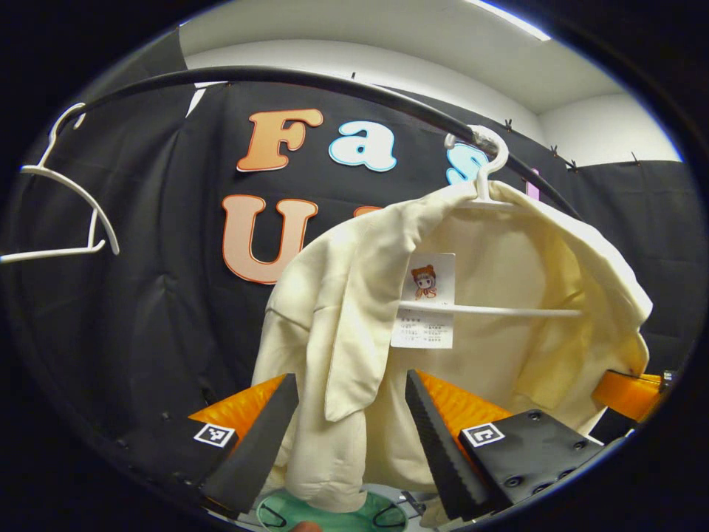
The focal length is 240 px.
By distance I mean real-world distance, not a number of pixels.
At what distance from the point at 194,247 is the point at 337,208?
54.9 centimetres

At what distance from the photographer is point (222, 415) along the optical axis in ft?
0.23

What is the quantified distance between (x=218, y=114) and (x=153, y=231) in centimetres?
58.0

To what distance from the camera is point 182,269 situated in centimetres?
70.0

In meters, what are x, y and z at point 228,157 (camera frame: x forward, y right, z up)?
(0.665, -0.443, 0.440)

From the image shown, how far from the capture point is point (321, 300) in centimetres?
19.1

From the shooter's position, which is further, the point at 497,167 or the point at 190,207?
the point at 190,207

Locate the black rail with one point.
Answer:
[294,77]

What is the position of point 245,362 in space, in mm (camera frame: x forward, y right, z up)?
(753, -411, -411)

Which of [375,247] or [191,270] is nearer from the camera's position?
[375,247]

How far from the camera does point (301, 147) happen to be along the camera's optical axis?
2.283 ft

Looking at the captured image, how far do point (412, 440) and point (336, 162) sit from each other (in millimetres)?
811

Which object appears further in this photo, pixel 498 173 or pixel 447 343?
pixel 498 173

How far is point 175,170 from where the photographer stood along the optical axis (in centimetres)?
61.8

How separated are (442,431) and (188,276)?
92.4 centimetres

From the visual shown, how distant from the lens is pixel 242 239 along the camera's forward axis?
69.6 cm

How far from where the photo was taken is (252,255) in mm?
701

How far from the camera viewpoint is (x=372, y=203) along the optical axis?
71.2 cm
